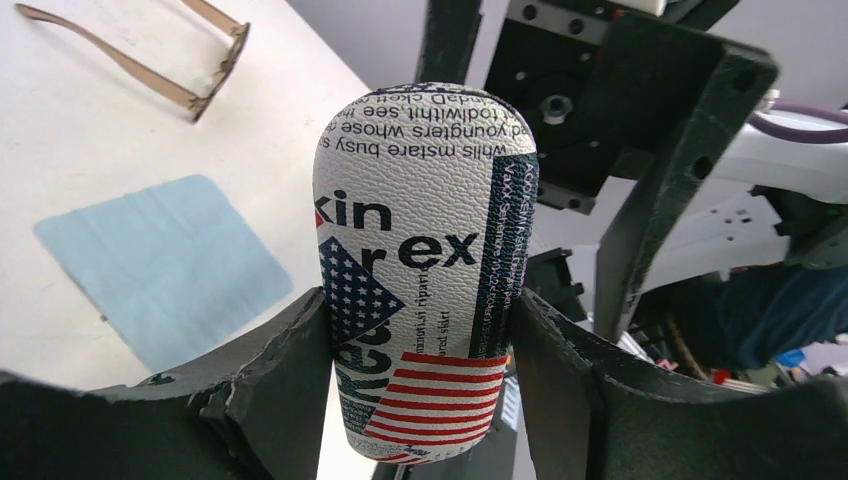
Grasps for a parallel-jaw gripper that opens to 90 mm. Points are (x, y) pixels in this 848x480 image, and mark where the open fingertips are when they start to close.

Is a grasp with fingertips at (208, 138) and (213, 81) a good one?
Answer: Yes

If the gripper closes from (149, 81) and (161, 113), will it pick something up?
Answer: Yes

